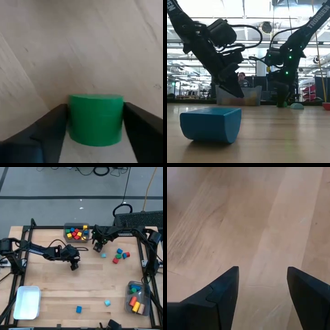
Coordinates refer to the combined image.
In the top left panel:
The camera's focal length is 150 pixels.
[request] Report fingertip-to-small green block at <95, 117> range.
[reply] About 2.1 centimeters
